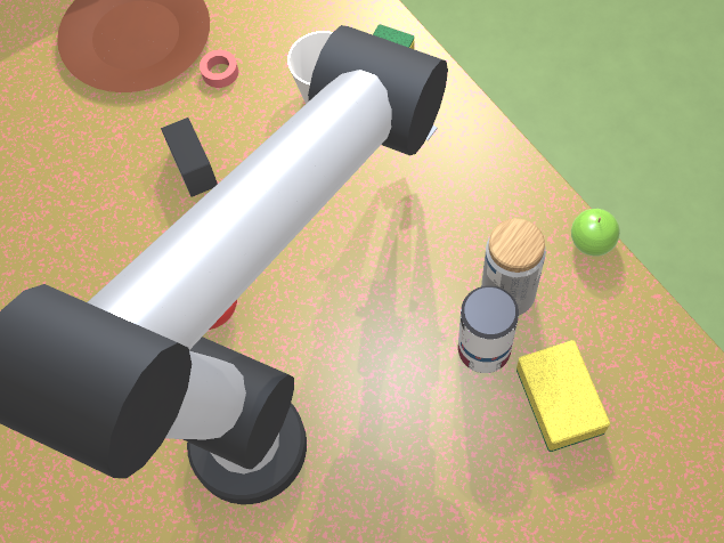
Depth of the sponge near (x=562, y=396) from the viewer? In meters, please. Maybe 1.15 m.
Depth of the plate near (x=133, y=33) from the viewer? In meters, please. Maybe 1.46 m.
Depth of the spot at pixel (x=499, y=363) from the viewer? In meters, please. Maybe 1.18 m.
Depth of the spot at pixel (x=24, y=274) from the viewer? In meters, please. Maybe 1.31 m.
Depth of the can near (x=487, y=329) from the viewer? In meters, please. Maybe 1.10 m.
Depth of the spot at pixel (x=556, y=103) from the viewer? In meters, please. Maybe 2.24 m.
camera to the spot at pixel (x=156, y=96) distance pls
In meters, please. Roughly 1.42 m.
